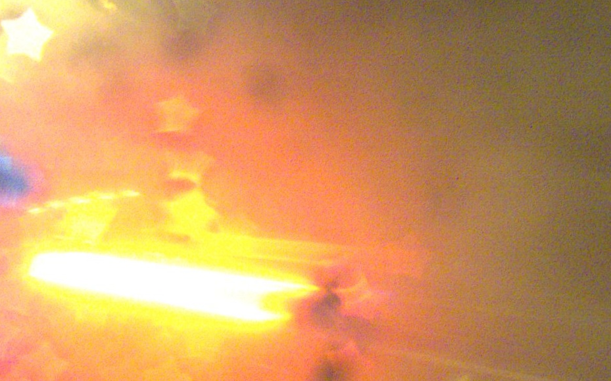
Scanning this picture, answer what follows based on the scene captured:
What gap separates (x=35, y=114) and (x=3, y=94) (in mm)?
1091

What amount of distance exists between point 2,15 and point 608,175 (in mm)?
9616

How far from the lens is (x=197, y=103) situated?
8.59 m

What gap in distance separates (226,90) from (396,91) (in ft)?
7.80

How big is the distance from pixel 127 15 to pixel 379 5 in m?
4.00

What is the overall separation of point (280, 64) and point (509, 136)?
276cm

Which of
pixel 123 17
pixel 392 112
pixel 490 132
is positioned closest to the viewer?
pixel 490 132

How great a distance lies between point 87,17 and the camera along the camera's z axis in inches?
378

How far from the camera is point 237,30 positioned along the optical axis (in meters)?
8.09

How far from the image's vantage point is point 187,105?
8721 millimetres

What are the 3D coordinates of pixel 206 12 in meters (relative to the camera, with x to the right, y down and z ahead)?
(-1.28, -2.24, 8.31)

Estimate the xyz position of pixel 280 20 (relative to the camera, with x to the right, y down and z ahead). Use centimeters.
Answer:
(-30, -195, 768)

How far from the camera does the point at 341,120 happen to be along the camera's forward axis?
24.4 ft

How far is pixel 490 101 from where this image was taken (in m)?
6.45

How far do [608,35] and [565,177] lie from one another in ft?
4.00

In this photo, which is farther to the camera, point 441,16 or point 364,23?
point 364,23

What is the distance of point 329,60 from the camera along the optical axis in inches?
291

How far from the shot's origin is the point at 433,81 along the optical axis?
679 cm

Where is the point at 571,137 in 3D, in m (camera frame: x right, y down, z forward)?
(2.31, -0.46, 6.09)

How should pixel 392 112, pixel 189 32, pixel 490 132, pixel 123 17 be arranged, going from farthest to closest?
1. pixel 123 17
2. pixel 189 32
3. pixel 392 112
4. pixel 490 132

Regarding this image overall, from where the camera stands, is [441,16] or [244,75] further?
[244,75]

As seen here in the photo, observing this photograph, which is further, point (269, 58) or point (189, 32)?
point (189, 32)

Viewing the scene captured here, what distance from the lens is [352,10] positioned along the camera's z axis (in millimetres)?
7121
